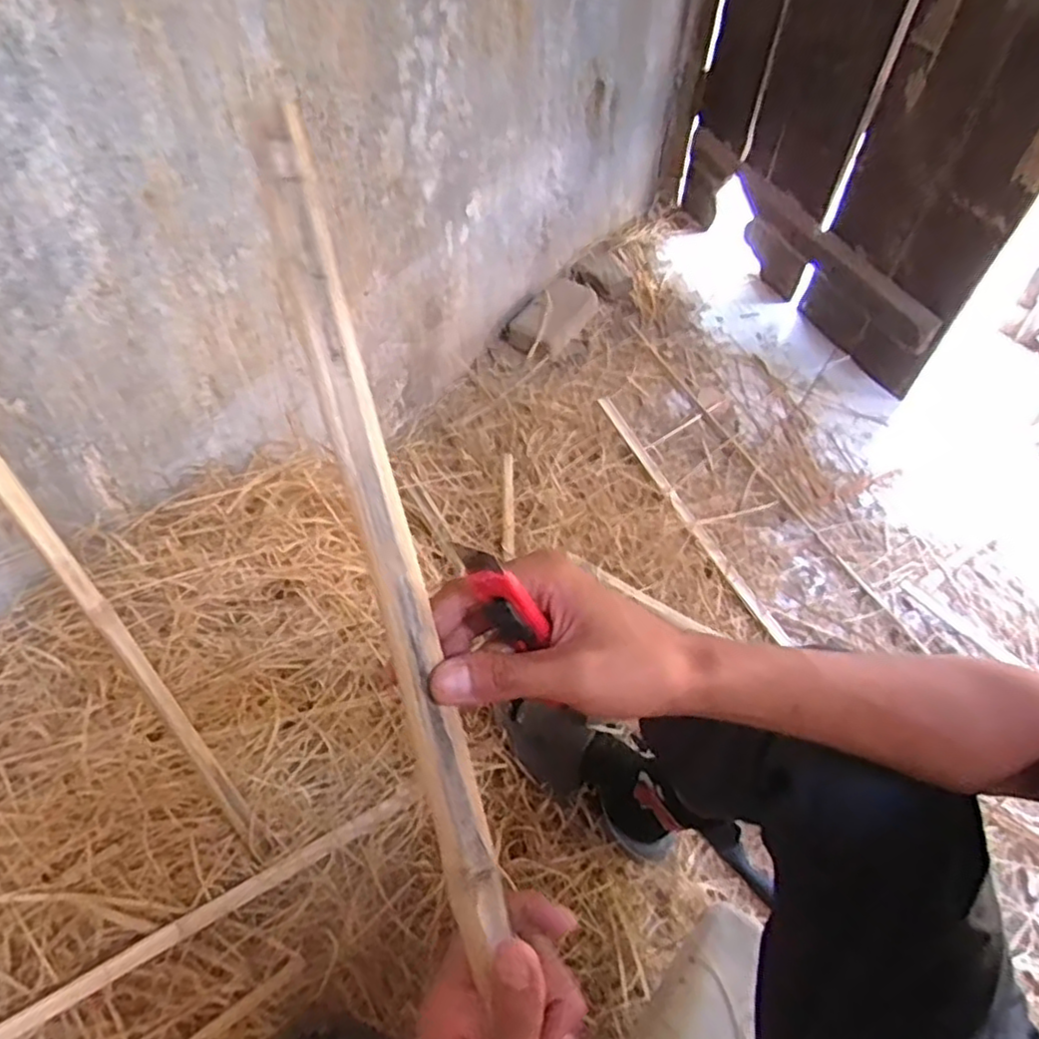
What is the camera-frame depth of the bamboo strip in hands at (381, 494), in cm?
30.5
